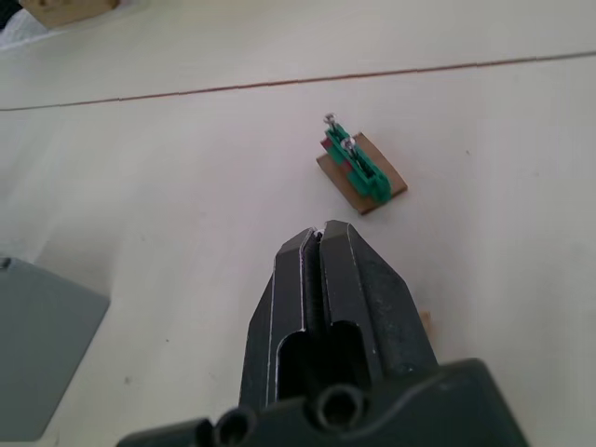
| distance from camera to the surface at <506, 276> | 131 mm |
| real distance the surface at <335, 321> to the surface at <35, 37> | 515 mm |
| closest to lens, the surface at <509, 391> or the surface at <461, 163> | the surface at <509, 391> |
| d(the surface at <509, 391>, the surface at <461, 163>) | 93 mm |
| the surface at <506, 276> / the surface at <554, 309> distance | 18 mm |
| deeper of the surface at <554, 309> and the surface at <138, 233> | the surface at <138, 233> |
| closer one (the surface at <335, 321>, the surface at <35, 37>) | the surface at <335, 321> |
